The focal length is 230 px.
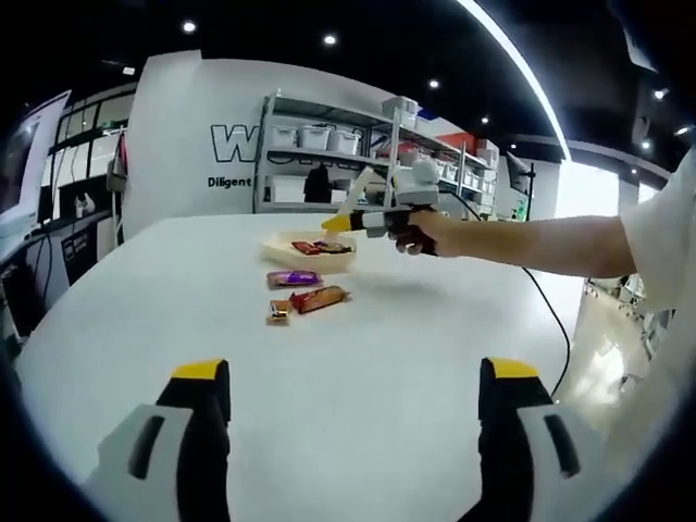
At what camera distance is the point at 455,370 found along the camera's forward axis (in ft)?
0.654

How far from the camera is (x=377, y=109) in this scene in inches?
111.12

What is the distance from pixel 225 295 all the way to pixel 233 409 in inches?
7.83

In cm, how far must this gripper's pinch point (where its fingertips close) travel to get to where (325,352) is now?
10.4

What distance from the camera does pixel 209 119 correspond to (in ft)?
5.944

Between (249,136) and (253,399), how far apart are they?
2.761 meters

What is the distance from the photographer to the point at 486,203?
3.939 metres

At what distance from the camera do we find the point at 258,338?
8.67 inches

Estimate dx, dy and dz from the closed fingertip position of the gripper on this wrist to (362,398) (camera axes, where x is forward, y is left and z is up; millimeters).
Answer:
(40, -11, -61)

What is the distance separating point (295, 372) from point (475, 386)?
0.172 meters

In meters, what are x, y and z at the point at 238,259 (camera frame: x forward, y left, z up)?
(0.437, 0.236, 0.005)

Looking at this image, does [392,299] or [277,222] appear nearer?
[392,299]

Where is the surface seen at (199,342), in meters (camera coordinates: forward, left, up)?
(0.192, 0.161, -0.085)

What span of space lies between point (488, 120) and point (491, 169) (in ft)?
3.449

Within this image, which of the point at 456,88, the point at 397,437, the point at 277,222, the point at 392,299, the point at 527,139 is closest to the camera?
the point at 397,437

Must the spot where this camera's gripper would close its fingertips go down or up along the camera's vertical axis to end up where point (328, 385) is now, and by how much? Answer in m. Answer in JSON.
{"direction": "down", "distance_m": 0.055}

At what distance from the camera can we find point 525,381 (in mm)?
68

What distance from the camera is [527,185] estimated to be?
1.672 m

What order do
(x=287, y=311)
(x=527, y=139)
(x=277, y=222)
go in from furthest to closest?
1. (x=527, y=139)
2. (x=277, y=222)
3. (x=287, y=311)

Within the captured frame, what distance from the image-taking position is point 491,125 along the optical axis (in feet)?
11.530

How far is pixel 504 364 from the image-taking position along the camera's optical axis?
3.34 inches

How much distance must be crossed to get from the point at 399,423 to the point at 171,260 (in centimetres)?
50.6

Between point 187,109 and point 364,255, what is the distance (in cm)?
267.5

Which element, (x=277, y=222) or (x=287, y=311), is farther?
(x=277, y=222)

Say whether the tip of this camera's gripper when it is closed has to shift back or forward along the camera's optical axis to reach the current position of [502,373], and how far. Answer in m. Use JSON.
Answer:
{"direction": "back", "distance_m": 0.046}

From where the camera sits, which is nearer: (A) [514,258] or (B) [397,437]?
(B) [397,437]

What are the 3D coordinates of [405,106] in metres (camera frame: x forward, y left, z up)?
(2.395, -0.678, 1.998)
